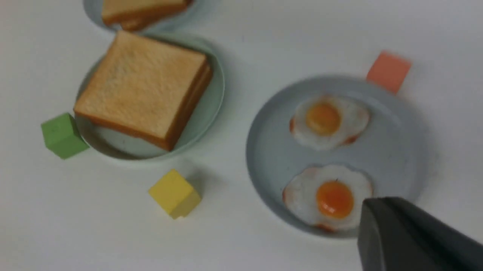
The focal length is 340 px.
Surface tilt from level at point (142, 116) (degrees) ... 5 deg
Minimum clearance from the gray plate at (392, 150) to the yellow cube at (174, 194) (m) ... 0.057 meters
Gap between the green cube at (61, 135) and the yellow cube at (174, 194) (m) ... 0.118 meters
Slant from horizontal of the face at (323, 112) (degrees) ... 1 deg
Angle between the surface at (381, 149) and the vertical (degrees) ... 90 deg
